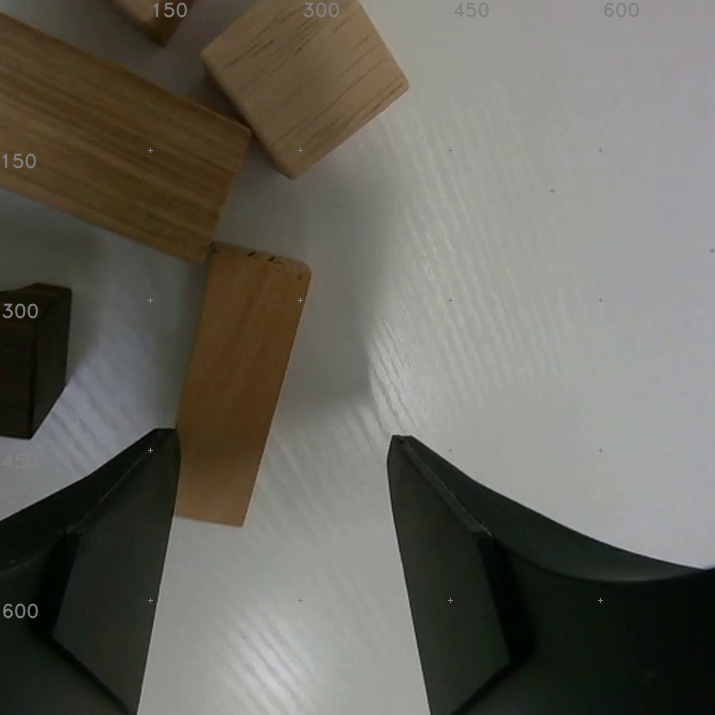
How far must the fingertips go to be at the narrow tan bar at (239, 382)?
20 millimetres
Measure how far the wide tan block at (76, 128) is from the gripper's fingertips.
85 millimetres
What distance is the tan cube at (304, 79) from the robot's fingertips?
85 millimetres
